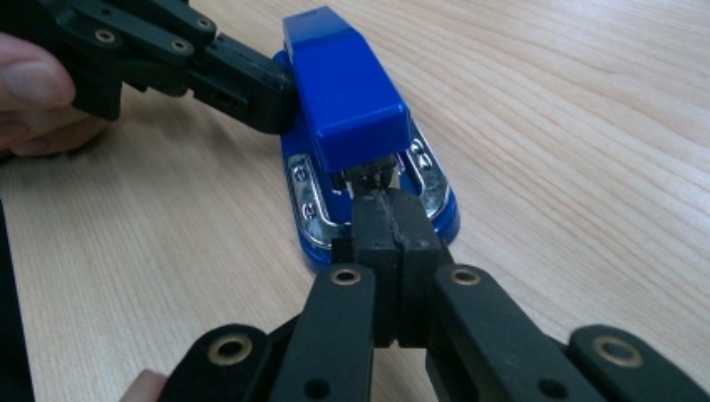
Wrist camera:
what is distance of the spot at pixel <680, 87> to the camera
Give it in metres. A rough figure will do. I'd say 0.15 m.
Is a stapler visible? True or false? true
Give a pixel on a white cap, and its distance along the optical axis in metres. This image doesn't seem to have a white cap in it.
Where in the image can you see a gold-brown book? I can't find the gold-brown book in this picture.
